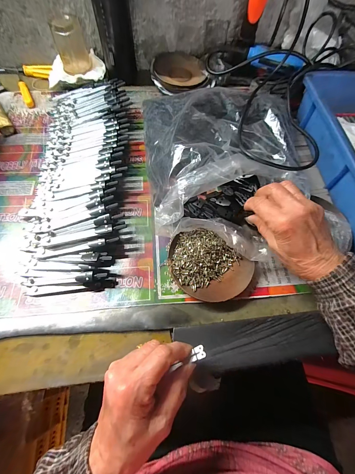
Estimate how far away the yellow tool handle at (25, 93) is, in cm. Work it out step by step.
Endpoints: (19, 80), (32, 108)
Physical span ≈ 6.3 cm
Span in pixels = √((32 − 19)² + (108 − 80)²) = 31 px
Focal length ≈ 230 px
Distance from the camera = focal length × physical span ÷ span in pixels = 230 × 6.3 ÷ 31 = 46.7 cm
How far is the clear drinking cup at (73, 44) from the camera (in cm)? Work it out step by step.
Endpoints: (61, 15), (81, 74)
Physical span ≈ 12.5 cm
Span in pixels = √((81 − 61)² + (74 − 15)²) = 62 px
Distance from the camera = focal length × physical span ÷ span in pixels = 230 × 12.5 ÷ 62 = 46.4 cm
